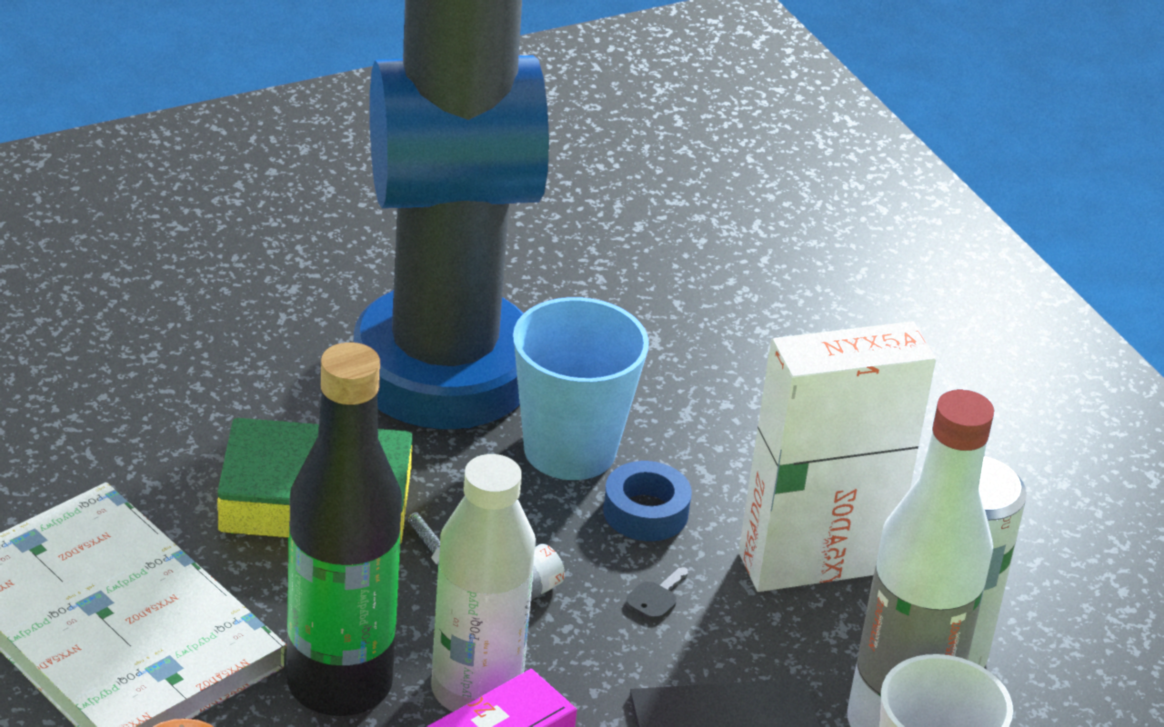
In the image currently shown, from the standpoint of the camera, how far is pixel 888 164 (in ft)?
6.66

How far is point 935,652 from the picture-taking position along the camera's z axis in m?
1.51

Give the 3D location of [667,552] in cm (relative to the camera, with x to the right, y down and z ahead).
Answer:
(5.1, 11.4, 168.3)

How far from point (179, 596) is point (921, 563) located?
42.8 centimetres

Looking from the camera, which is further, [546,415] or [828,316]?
[828,316]

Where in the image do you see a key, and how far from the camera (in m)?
(655, 597), 1.645 m

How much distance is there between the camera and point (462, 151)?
1.64 meters

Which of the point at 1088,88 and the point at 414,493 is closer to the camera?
the point at 414,493

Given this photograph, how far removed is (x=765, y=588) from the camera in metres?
1.66

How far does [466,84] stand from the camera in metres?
1.62

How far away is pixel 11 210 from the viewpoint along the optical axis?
1901 mm

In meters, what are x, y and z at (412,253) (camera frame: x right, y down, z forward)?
(-0.104, -0.067, 1.706)

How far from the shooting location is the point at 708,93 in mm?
2085

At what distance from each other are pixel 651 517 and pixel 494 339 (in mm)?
169

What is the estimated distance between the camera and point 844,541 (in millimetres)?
1654

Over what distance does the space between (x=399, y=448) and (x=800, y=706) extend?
0.29 metres

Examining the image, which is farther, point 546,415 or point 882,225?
point 882,225

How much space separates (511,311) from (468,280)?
0.305 feet
